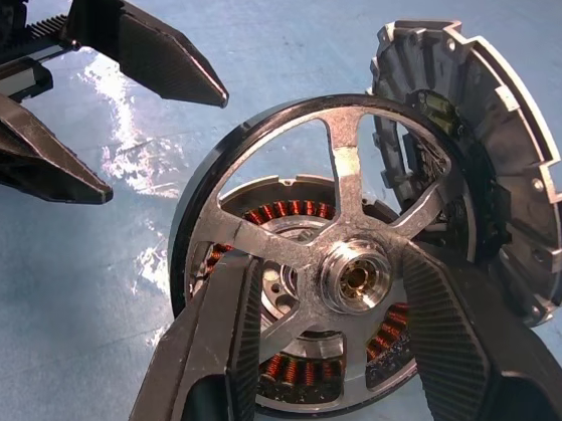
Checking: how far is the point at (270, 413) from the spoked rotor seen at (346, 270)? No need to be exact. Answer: 59 mm.
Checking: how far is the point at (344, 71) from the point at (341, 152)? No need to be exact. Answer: 227 mm.
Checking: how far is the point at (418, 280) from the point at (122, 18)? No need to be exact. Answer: 147 mm.
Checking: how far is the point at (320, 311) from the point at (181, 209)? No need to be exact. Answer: 40 mm.
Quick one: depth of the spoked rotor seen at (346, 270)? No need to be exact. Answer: 90 mm.
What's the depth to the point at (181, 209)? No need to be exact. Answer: 85 mm.
